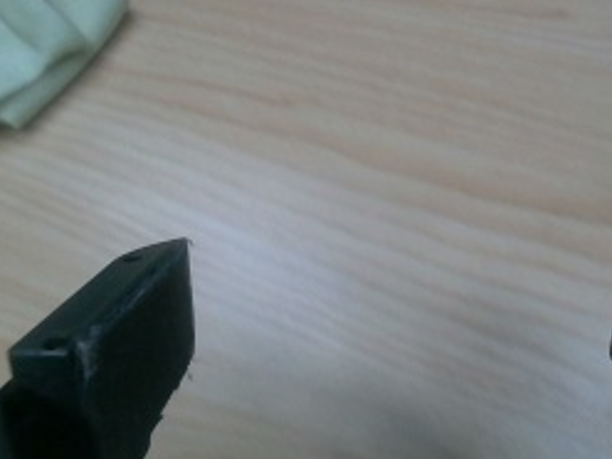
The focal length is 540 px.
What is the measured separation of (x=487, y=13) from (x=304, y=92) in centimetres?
9.3

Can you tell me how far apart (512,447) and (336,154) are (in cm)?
11.1

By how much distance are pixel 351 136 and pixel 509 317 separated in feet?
0.282

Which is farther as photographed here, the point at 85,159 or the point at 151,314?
the point at 85,159

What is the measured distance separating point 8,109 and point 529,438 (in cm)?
20.7

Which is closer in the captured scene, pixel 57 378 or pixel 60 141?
pixel 57 378

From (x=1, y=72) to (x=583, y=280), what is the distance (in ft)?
0.731

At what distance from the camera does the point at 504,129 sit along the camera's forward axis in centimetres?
19.3

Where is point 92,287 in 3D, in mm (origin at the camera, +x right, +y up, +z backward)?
(-30, -8, -79)

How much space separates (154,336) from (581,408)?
11.2cm

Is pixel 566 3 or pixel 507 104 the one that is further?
pixel 566 3

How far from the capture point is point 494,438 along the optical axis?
0.430ft

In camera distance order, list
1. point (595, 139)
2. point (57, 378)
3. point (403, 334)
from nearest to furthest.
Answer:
1. point (57, 378)
2. point (403, 334)
3. point (595, 139)

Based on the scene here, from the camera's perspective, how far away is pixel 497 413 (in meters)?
0.135

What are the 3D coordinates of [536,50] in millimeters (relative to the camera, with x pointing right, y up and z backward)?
(96, 74, -217)

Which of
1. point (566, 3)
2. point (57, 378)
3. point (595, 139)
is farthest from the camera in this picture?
point (566, 3)

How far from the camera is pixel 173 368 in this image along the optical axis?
0.089 m

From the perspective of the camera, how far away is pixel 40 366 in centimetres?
6.4

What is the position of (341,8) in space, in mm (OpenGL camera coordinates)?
(17, 99, -243)

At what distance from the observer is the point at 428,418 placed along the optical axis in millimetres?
136

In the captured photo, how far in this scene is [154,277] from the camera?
3.27 inches

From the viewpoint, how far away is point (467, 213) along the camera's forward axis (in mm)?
172

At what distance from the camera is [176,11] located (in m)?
0.251
